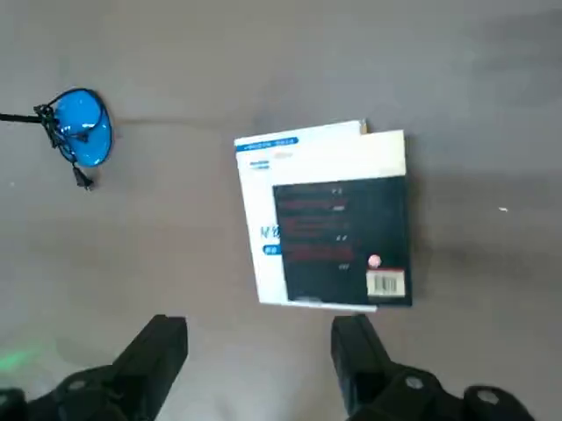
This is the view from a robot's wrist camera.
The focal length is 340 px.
Operator: What's the camera depth reading for the book seen at <330, 219>?
Robot: 16 inches
Operator: Which is the closer of the two, the surface at <94, 46> or the surface at <490, 24>?
Robot: the surface at <490, 24>
Operator: What is the depth value of the surface at <208, 54>?
Robot: 20 inches
